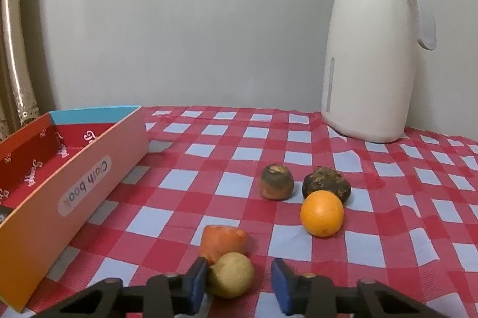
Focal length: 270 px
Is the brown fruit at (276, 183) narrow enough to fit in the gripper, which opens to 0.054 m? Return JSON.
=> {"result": true}
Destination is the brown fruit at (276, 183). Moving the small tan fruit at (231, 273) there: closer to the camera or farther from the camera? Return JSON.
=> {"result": "farther"}
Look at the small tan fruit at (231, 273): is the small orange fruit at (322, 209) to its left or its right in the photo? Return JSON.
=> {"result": "right"}
